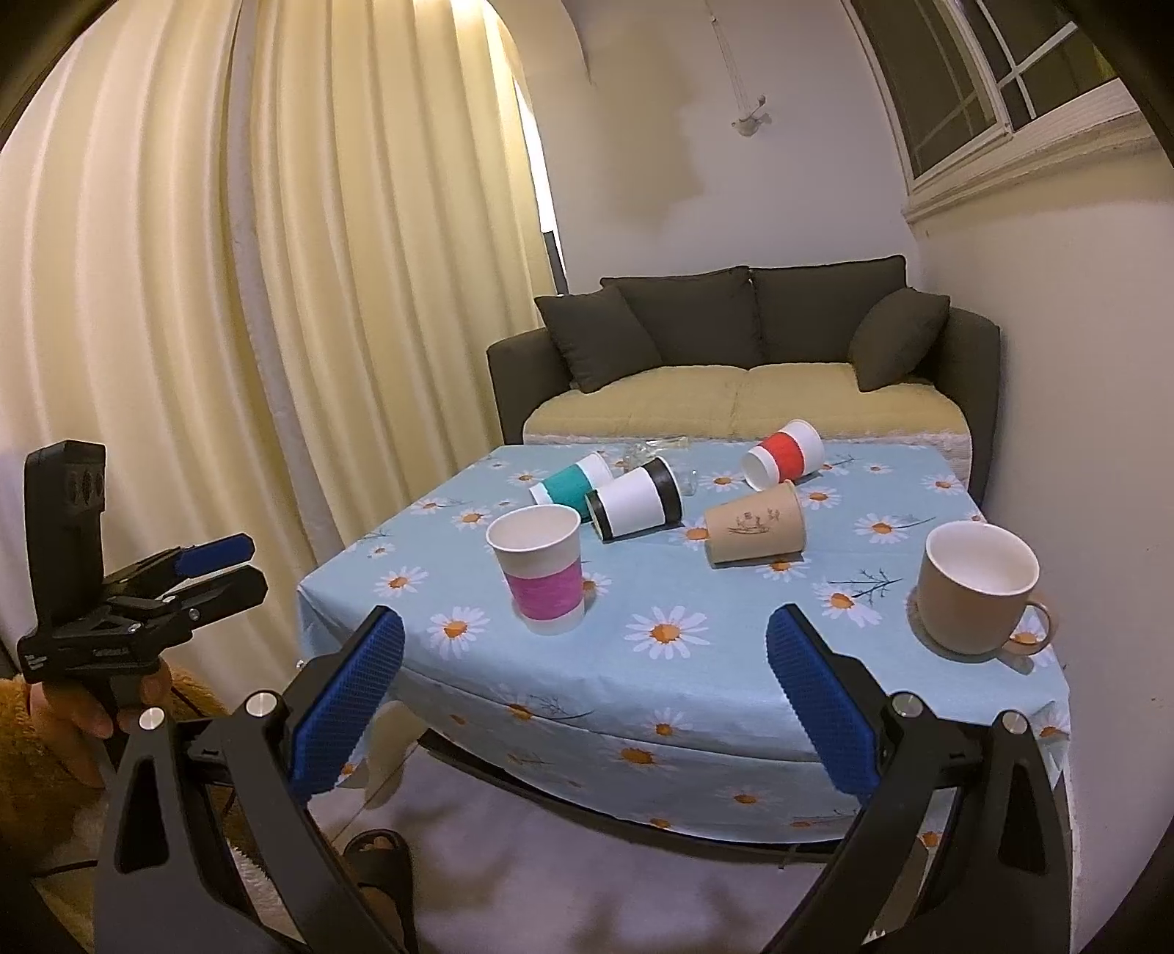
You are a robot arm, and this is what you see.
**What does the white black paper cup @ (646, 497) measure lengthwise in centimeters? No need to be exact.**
10 cm

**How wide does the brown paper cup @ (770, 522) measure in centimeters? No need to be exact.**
6 cm

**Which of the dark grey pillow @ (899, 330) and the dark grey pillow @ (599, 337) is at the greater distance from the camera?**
the dark grey pillow @ (599, 337)

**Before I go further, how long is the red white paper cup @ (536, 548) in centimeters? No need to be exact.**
11 cm

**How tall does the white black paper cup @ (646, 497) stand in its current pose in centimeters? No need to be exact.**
7 cm

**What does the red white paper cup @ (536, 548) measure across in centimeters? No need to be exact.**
6 cm

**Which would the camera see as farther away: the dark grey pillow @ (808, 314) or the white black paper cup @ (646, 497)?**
the dark grey pillow

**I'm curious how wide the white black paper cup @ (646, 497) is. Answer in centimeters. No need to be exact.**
6 cm

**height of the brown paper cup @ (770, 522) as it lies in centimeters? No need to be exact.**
6 cm

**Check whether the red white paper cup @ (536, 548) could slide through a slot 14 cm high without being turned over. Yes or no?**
yes

